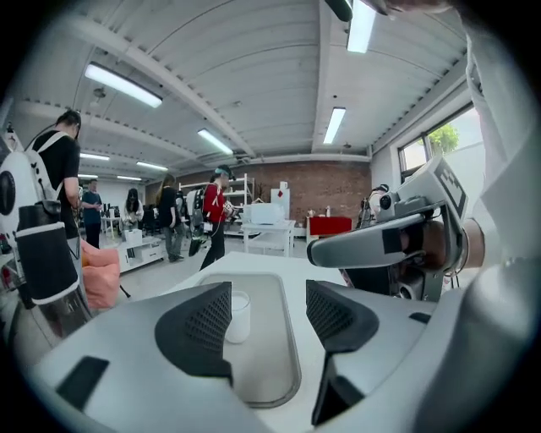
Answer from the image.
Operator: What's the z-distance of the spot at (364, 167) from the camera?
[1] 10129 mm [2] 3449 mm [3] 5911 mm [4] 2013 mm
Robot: 2
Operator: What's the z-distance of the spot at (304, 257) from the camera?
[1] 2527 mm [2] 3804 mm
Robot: 1
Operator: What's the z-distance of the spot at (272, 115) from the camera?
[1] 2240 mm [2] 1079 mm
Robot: 1
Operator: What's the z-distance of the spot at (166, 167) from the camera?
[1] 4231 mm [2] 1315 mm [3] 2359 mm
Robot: 1
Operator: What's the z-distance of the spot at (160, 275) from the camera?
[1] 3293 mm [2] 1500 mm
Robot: 2
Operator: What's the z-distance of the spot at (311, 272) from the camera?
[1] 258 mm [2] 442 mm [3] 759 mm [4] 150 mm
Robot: 2
